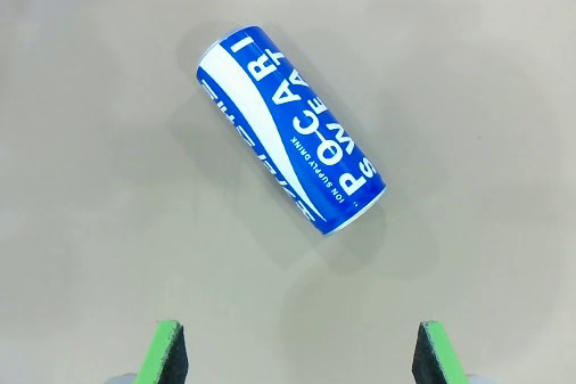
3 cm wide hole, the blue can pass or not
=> no
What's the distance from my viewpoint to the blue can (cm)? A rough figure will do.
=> 23 cm
